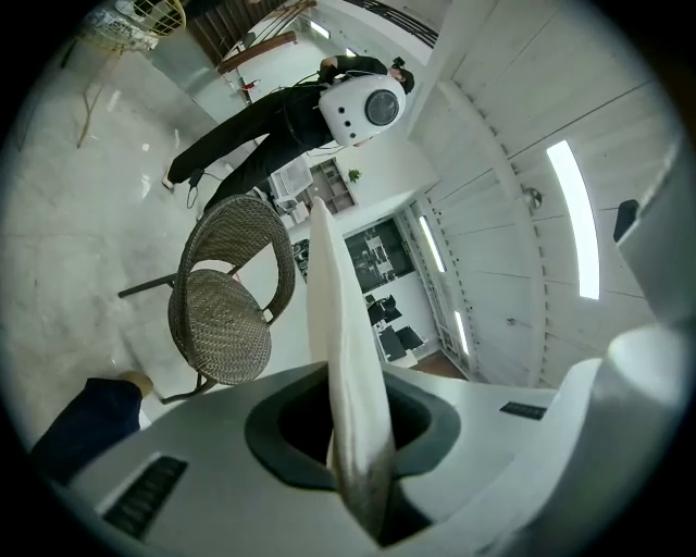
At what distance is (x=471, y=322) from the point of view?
297.6 centimetres

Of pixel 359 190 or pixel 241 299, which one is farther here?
pixel 359 190

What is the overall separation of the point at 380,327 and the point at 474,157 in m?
2.678

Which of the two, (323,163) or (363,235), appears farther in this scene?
(363,235)

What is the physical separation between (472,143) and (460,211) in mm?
1036

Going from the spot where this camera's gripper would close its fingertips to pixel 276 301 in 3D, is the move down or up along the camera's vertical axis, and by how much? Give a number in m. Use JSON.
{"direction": "down", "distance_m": 0.056}

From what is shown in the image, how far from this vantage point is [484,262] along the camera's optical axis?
2053 millimetres

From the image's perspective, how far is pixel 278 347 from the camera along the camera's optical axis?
114.3cm

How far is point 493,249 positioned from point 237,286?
2.746m

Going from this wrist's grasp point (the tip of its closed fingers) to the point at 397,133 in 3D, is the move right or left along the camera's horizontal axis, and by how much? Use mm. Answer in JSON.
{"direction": "right", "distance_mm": 805}

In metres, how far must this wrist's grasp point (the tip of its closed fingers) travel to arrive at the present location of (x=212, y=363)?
0.423

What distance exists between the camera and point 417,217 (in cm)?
336.5

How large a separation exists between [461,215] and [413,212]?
4.594 ft

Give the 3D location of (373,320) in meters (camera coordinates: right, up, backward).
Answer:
(0.298, -0.493, -1.727)

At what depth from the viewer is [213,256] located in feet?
1.331

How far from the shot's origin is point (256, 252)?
54.3 cm

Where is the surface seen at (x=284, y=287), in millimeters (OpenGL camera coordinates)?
(-251, -52, -642)

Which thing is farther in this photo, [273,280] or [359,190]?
[359,190]

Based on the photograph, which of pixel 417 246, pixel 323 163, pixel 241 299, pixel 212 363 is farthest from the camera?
pixel 417 246

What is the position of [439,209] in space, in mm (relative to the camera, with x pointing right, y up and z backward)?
(1687, 1182, -2600)

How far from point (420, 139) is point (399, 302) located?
3816 millimetres

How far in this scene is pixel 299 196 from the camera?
178.7 cm

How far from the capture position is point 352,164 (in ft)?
6.856

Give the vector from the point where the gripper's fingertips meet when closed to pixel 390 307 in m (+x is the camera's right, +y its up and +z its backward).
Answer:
(0.491, -0.306, -1.656)

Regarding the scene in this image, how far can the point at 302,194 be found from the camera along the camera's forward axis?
5.977ft

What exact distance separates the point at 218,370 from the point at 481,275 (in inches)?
125.47

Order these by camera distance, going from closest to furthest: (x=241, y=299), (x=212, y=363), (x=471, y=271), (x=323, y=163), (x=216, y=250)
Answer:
(x=212, y=363), (x=216, y=250), (x=241, y=299), (x=323, y=163), (x=471, y=271)
